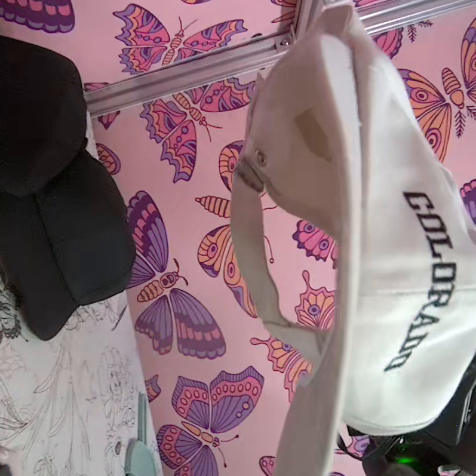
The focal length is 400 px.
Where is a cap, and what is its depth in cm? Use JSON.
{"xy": [58, 231], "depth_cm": 43.9}
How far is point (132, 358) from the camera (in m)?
0.686
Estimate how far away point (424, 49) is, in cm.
69.9
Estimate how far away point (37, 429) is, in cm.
38.9
